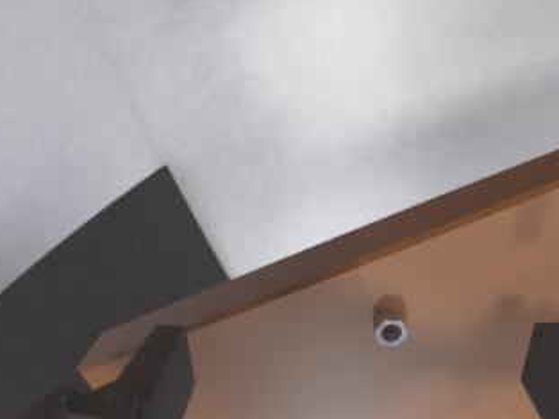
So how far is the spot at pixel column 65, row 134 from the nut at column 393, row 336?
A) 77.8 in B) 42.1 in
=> B
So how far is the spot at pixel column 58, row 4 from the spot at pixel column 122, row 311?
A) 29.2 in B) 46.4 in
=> A
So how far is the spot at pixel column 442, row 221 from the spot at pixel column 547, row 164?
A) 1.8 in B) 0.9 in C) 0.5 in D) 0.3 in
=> A
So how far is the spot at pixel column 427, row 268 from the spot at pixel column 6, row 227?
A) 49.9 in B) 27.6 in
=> A
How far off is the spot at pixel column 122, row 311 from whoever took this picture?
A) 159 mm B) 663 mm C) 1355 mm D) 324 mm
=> B
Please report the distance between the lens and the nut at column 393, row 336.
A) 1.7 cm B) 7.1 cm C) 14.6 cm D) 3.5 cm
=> C
